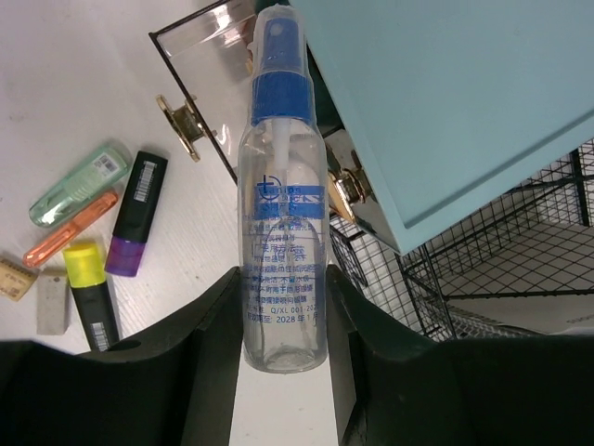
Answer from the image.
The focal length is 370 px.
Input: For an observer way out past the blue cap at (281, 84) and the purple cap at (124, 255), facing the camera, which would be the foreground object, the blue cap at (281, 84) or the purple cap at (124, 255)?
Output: The purple cap.
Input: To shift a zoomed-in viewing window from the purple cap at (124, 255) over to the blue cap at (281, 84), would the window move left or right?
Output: Right.
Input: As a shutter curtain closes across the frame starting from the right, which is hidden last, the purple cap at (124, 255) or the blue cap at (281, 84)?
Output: The purple cap.
